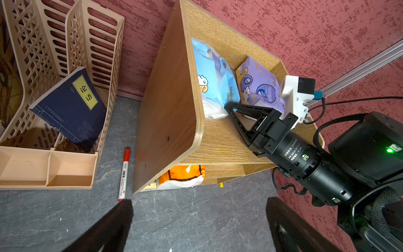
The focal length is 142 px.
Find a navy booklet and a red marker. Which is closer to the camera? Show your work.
Navy booklet: at (72, 104), depth ≈ 33.5 cm
Red marker: at (124, 172), depth ≈ 42.7 cm
Depths: 33.5 < 42.7
Closer to the camera: navy booklet
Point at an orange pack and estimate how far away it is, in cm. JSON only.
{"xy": [183, 172], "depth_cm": 28.5}
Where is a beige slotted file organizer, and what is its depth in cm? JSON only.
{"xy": [72, 172], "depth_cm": 37.3}
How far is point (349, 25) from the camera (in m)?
0.43
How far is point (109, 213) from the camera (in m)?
0.08
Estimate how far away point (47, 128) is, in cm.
38.9
